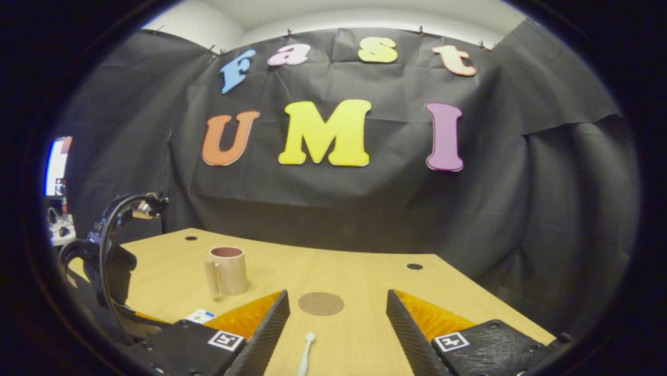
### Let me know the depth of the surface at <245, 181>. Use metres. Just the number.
0.760

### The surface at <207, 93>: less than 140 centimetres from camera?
Yes

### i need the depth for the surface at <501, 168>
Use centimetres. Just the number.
58.8

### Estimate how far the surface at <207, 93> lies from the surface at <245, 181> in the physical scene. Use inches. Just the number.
30.9

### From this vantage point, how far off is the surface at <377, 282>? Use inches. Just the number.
16.8

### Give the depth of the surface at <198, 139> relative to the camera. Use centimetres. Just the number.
84.9

